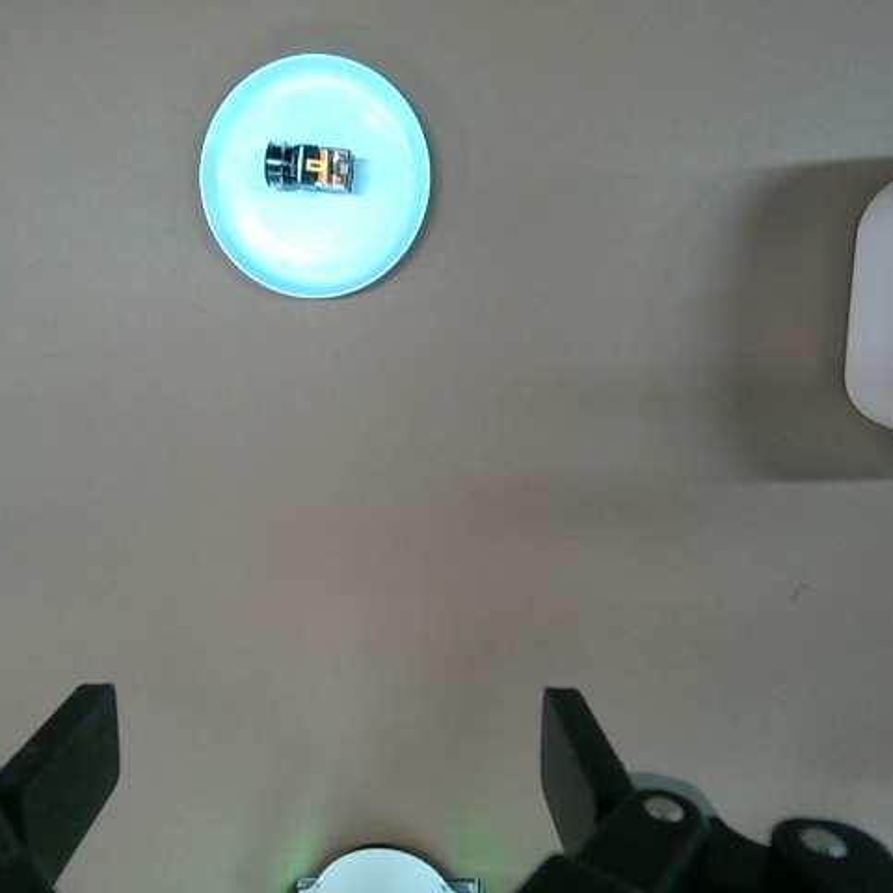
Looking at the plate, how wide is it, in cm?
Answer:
18.6 centimetres
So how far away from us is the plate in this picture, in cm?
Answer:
59.5 centimetres
